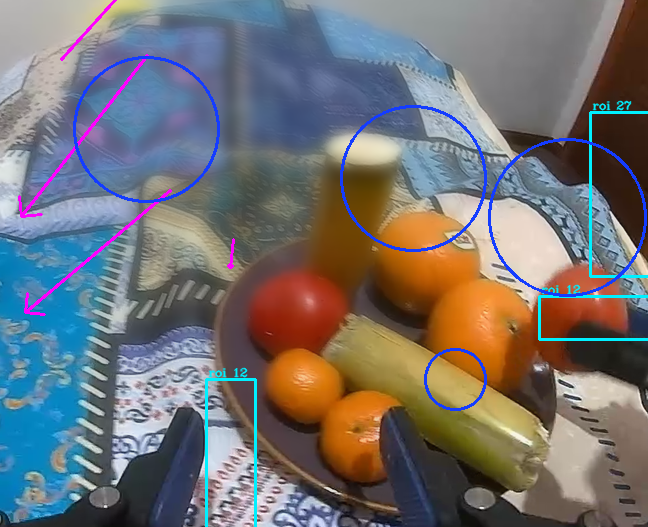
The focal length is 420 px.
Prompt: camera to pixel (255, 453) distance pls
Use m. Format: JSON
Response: {"estimate_m": 0.170}

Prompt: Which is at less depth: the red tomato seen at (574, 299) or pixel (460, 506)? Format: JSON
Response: {"estimate": "pixel (460, 506)"}

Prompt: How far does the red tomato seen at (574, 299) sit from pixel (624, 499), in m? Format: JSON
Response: {"estimate_m": 0.144}

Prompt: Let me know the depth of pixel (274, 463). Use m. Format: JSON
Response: {"estimate_m": 0.167}

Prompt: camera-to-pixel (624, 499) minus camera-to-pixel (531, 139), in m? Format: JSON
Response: {"estimate_m": -1.853}

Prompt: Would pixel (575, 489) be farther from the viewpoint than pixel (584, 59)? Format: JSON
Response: {"estimate": false}

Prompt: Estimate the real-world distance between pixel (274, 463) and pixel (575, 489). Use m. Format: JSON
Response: {"estimate_m": 0.164}

